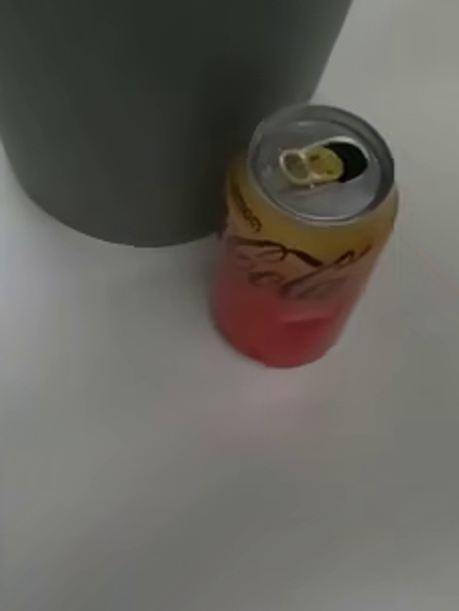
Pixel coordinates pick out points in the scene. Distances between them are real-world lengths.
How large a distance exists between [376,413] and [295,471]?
0.157ft

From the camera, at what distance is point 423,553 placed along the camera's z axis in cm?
34.6

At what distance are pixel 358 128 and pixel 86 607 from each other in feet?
0.702

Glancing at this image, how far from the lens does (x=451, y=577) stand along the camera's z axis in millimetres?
343

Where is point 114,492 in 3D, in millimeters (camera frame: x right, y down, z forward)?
(-48, 78, 345)

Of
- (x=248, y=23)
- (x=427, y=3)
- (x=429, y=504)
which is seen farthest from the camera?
(x=427, y=3)

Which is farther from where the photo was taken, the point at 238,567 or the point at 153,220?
the point at 153,220

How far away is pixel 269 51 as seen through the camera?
28.1 centimetres

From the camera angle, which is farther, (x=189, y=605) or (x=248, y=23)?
(x=189, y=605)

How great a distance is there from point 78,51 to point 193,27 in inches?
1.65

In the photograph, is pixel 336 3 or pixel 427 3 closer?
pixel 336 3

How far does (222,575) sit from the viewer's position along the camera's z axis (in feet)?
1.098

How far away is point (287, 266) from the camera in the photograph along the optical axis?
0.289m

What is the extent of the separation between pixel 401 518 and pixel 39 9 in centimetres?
25.2

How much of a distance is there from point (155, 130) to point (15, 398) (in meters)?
0.138

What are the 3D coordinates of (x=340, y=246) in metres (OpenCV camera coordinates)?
(0.039, -0.021, 0.280)

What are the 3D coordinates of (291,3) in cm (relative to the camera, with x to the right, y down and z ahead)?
(2.1, -10.2, 25.9)

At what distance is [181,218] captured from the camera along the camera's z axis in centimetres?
37.9

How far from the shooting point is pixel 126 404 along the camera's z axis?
36.2 centimetres

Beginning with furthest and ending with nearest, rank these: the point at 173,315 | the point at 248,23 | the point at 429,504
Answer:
the point at 173,315, the point at 429,504, the point at 248,23

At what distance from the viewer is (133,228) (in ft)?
1.259

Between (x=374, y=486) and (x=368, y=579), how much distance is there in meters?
0.039

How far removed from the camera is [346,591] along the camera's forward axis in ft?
1.104
